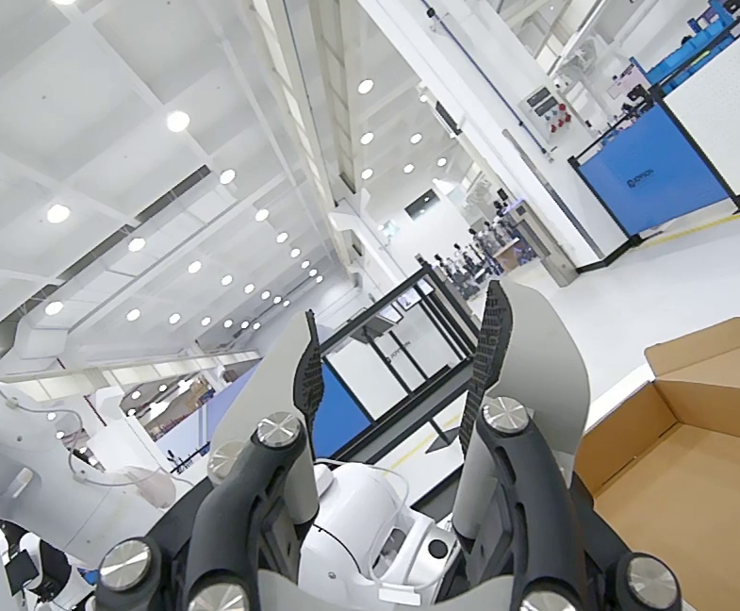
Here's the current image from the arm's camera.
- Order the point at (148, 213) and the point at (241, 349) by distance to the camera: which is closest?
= point at (148, 213)
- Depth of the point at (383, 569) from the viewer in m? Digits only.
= 0.33
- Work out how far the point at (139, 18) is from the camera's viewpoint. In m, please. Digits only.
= 3.18
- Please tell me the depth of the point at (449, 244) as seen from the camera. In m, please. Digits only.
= 5.50
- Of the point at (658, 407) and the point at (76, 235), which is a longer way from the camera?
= point at (76, 235)
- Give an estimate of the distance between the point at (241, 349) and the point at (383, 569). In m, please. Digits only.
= 6.33
